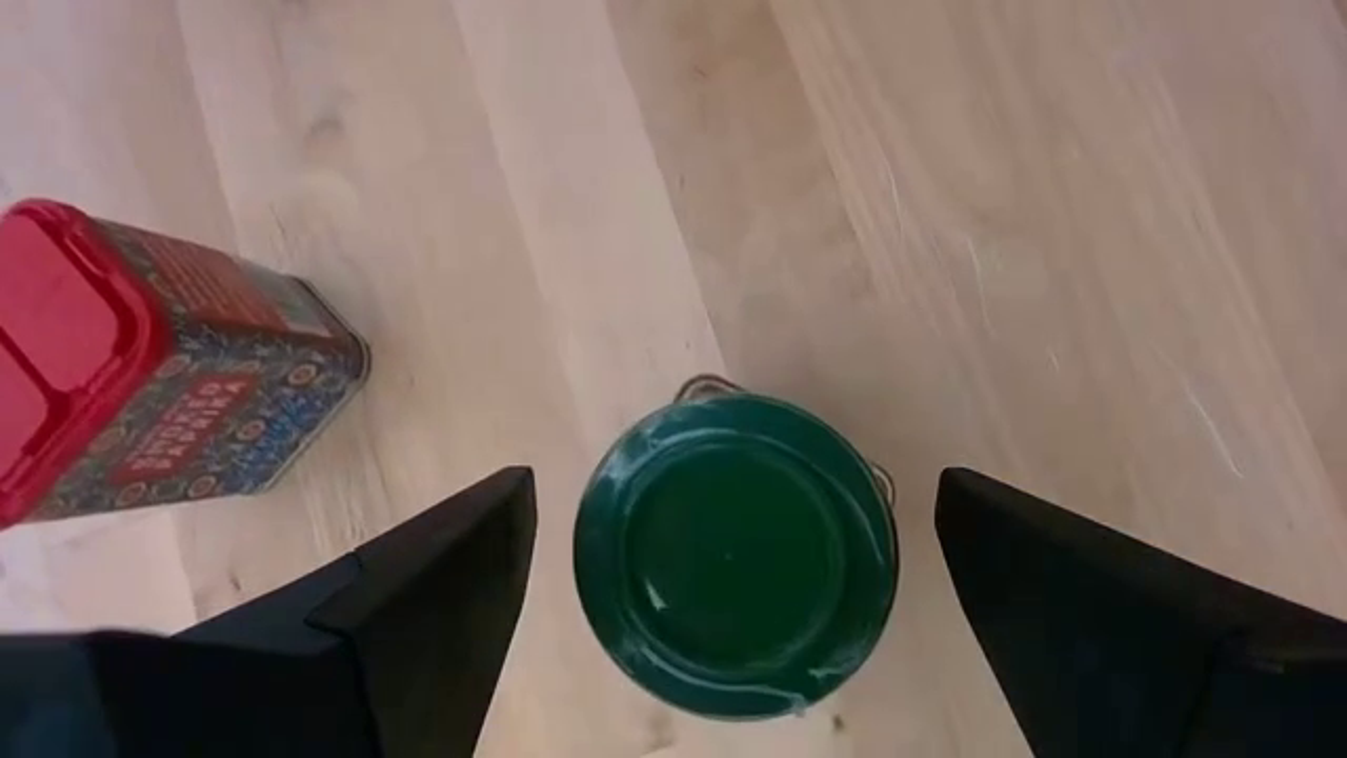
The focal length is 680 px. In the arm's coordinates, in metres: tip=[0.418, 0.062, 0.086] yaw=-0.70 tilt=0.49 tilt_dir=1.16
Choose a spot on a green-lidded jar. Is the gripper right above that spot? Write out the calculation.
Green-lidded jar: pixel (735, 556)
Where the gripper would land: (742, 504)
Error right in the image ≈ 0.000 m
Error up in the image ≈ -0.006 m
Image right, in the arm's axes = (cos(yaw), sin(yaw)) = (cos(-0.70), sin(-0.70)) = (0.765, -0.644)
Image up, in the arm's axes = (-sin(yaw), cos(yaw)) = (0.644, 0.765)
Move = error right × image right + error up × image up = 0.000 × (0.765, -0.644) + (-0.006) × (0.644, 0.765) = (-0.004, -0.005) m
Goal = tip + move = (0.418, 0.062) + (-0.004, -0.005) = (0.414, 0.057) m
Length of the move = √((-0.004)² + (-0.005)²) = 0.006 m
Lined up (within 0.02 m)? 0.006 < 0.02, so yes
